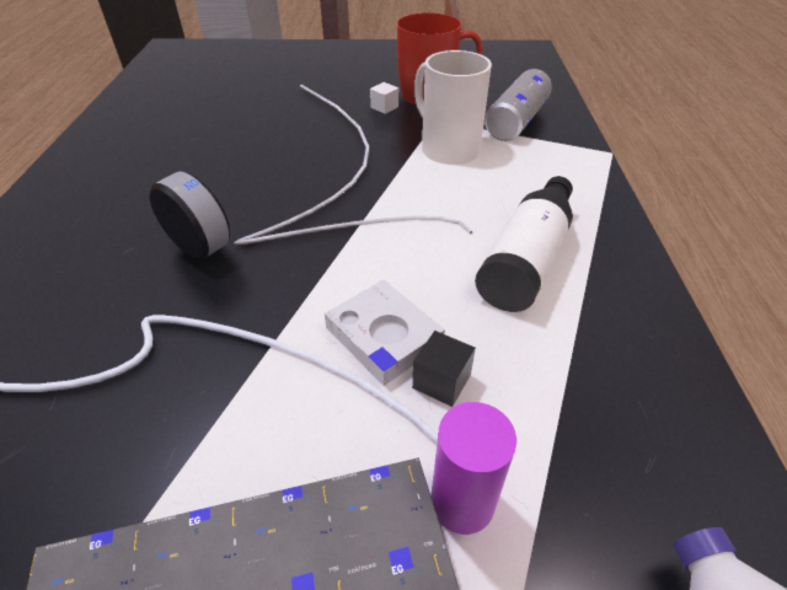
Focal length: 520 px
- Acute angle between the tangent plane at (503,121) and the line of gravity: 0°
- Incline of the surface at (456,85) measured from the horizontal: 90°
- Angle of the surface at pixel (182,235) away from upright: 0°
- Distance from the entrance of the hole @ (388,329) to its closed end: 0.01 metres
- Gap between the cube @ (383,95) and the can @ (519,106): 0.15 metres
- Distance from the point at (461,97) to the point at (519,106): 0.11 metres
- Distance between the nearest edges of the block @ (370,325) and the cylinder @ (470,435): 0.09 metres
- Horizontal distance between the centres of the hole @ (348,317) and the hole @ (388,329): 0.04 metres
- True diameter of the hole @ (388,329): 0.03 metres
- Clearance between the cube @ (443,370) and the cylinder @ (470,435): 0.05 metres
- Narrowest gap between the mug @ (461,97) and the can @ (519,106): 0.02 metres
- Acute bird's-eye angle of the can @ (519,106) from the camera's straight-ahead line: 30°
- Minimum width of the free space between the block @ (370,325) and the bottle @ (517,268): 0.06 metres
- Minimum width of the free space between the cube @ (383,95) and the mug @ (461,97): 0.07 metres
